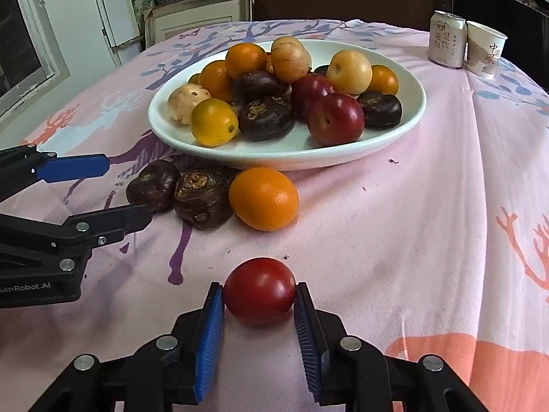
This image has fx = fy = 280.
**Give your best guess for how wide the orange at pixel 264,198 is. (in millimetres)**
41 mm.

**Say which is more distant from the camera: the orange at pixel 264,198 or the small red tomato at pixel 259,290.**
The orange.

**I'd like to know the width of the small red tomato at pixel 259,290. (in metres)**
0.030 m.

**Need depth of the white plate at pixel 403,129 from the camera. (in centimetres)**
15.8 cm.

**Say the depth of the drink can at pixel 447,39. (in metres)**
0.289 m.

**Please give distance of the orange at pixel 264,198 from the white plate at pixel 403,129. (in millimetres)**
104 mm.

